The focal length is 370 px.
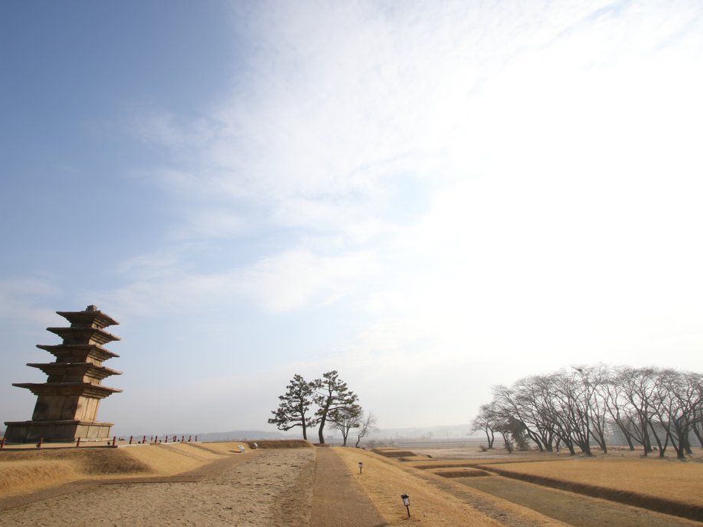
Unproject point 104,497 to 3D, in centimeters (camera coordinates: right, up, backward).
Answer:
(-1175, -1107, -1724)

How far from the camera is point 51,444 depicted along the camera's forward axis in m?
26.7

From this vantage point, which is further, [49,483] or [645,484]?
[645,484]

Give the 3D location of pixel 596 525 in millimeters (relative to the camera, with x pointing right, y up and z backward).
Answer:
(11353, -12178, -17440)

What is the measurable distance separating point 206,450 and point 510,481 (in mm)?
30863

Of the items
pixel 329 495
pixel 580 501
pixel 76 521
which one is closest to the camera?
pixel 76 521

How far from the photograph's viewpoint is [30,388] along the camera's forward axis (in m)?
30.7

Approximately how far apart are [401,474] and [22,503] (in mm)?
24412

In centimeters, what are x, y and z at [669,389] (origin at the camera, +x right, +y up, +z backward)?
(4070, -1608, -4840)

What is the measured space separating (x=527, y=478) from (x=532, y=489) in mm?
5397

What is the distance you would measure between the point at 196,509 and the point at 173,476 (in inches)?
364

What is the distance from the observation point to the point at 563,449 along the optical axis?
7949cm

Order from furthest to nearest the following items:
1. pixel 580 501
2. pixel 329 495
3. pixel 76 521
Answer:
pixel 580 501, pixel 329 495, pixel 76 521

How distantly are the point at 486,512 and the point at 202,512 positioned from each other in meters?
14.0

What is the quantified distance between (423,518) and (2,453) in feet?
83.2

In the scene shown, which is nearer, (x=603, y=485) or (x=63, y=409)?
(x=603, y=485)

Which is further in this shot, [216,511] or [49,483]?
[49,483]

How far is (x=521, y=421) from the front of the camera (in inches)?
2837

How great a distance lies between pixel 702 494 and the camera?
66.7ft

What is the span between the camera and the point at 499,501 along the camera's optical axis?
2193cm

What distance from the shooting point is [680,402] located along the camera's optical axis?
4805cm

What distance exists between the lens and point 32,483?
18934 millimetres

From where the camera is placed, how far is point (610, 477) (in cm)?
2866
